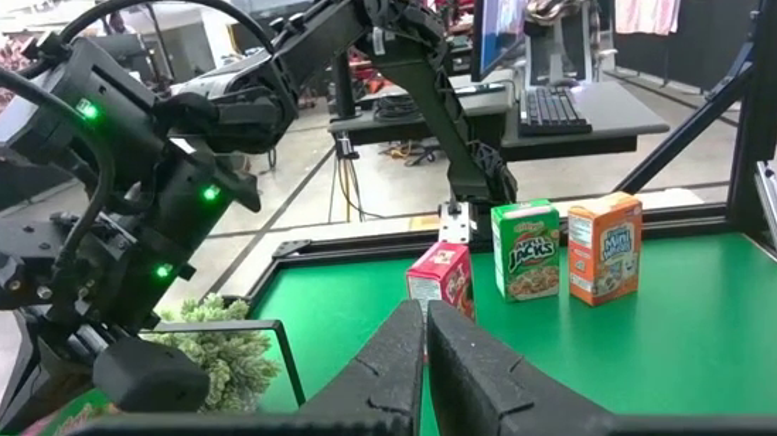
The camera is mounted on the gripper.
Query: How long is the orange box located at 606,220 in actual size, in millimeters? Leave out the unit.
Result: 130
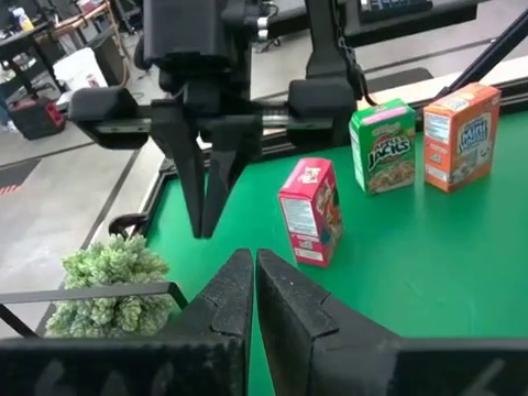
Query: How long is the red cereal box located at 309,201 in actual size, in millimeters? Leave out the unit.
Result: 136
